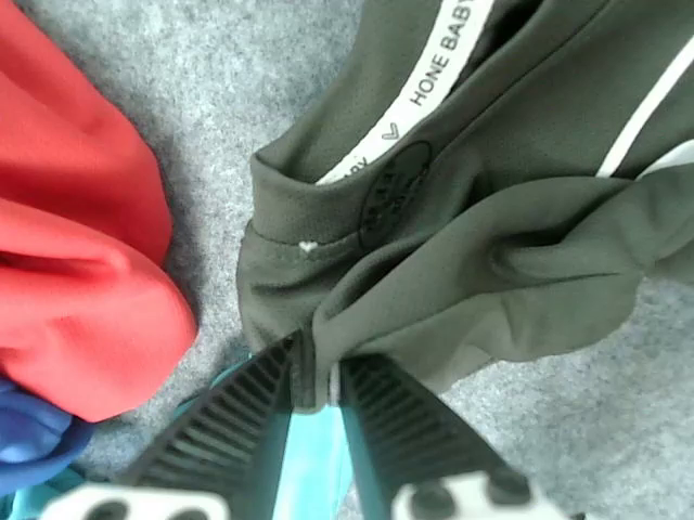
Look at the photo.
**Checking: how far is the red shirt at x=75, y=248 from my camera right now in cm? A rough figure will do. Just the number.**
12

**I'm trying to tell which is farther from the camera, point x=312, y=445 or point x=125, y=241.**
point x=312, y=445

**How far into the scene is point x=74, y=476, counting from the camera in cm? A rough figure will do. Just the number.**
20

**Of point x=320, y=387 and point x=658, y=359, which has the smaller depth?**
point x=320, y=387

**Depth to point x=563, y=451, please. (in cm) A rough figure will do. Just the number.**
20

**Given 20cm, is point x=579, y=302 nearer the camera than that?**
yes

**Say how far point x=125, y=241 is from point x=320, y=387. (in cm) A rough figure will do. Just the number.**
7

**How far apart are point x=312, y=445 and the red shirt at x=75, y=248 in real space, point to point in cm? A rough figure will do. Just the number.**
10

